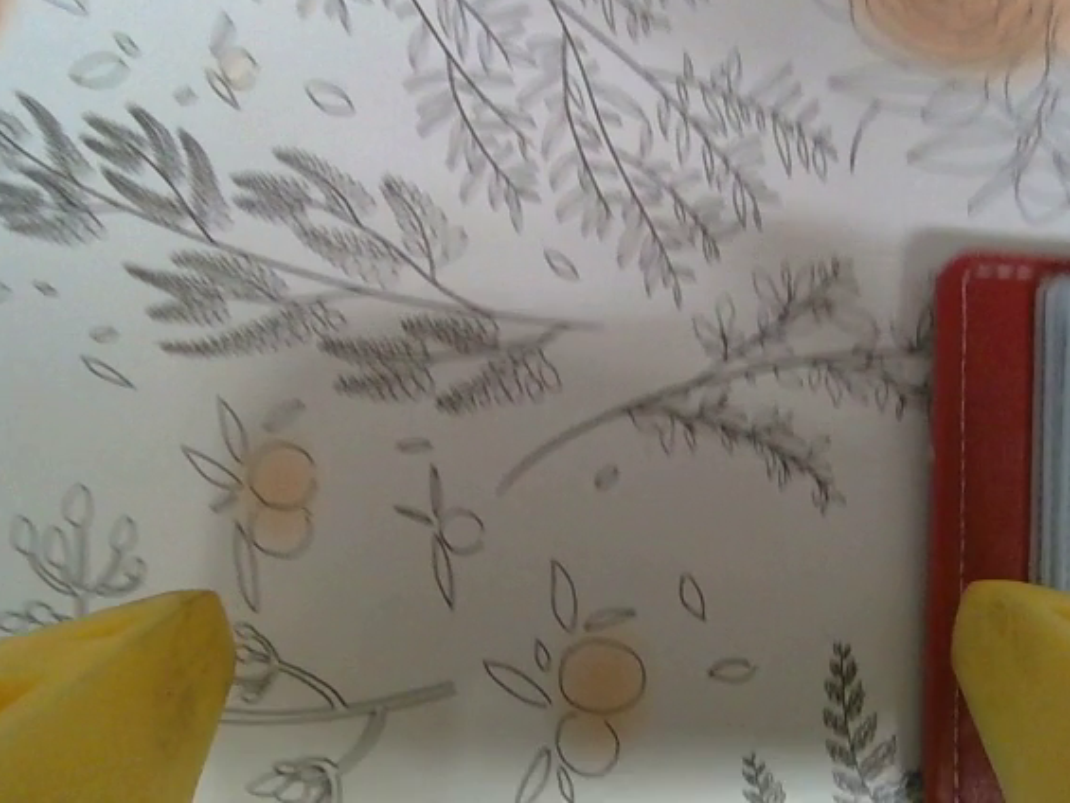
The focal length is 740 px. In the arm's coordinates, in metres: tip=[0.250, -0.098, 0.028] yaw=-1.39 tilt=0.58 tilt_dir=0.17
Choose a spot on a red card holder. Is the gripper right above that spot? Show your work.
Red card holder: at (983, 381)
Spot straight below the gripper: (592, 591)
Offset right in the picture ≈ 0.059 m
Offset up in the picture ≈ 0.031 m
Picture right, in the arm's axes = (cos(yaw), sin(yaw)) = (cos(-1.39), sin(-1.39)) = (0.180, -0.984)
Picture up, in the arm's axes = (-sin(yaw), cos(yaw)) = (0.984, 0.180)
Move = offset right × picture right + offset up × picture up = 0.059 × (0.180, -0.984) + 0.031 × (0.984, 0.180) = (0.041, -0.052) m
New position = tip + move = (0.250, -0.098) + (0.041, -0.052) = (0.291, -0.150) m
Length of the move = √(0.041² + (-0.052)²) = 0.066 m
Lined up (within 0.02 m)? 0.066 ≥ 0.02, so no
